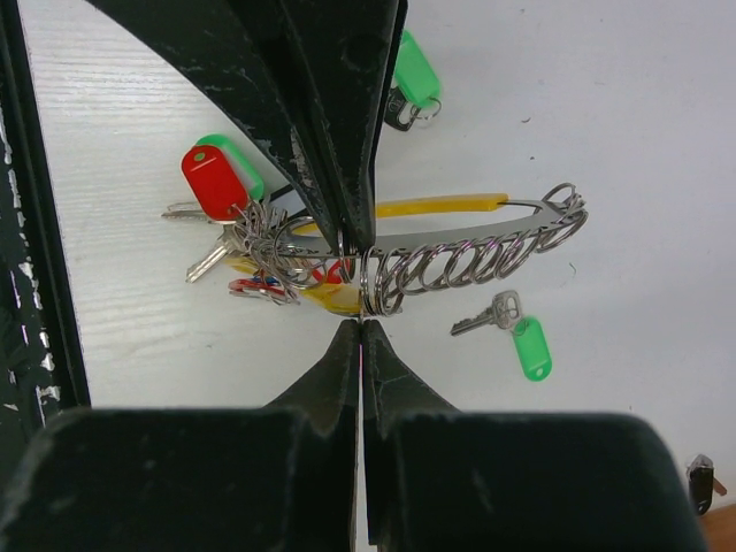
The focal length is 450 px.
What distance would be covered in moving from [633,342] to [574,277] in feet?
0.249

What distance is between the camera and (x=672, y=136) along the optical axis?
1.023 ft

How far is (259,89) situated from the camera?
0.288ft

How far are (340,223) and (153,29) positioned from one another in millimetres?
73

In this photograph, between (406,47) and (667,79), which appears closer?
(406,47)

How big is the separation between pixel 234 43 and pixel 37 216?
0.202m

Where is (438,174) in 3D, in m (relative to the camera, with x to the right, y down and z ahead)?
(0.043, -0.062, 0.272)

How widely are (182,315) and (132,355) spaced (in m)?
0.034

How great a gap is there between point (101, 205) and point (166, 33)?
0.186 metres

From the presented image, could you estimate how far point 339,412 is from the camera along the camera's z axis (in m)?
0.075

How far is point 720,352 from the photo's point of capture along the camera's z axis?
0.356 m

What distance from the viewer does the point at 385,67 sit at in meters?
0.085

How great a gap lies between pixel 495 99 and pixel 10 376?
30.9 centimetres

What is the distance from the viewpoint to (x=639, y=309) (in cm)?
32.8

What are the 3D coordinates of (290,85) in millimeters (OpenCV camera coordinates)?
(-16, -38, 90)

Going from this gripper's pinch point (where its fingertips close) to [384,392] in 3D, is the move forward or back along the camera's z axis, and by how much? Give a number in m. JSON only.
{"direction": "back", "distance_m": 0.064}

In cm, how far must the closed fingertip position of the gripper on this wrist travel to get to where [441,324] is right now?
14.6

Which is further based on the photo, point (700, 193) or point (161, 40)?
point (700, 193)

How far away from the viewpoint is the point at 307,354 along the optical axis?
0.267 meters

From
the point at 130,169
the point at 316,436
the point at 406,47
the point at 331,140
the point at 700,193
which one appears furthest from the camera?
the point at 700,193

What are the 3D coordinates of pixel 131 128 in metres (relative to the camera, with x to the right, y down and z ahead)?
(-0.120, -0.076, 0.226)

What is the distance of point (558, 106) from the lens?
285 millimetres

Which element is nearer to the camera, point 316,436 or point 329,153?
point 316,436

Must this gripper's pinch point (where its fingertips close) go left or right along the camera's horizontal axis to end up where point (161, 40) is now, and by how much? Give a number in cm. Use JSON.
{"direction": "left", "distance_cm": 3.3}

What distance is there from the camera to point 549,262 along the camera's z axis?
0.301 m

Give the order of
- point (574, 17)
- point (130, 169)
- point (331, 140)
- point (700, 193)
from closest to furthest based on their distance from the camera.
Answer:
1. point (331, 140)
2. point (130, 169)
3. point (574, 17)
4. point (700, 193)

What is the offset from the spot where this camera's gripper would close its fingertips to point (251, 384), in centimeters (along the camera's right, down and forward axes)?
(-6.6, 4.6, 11.2)
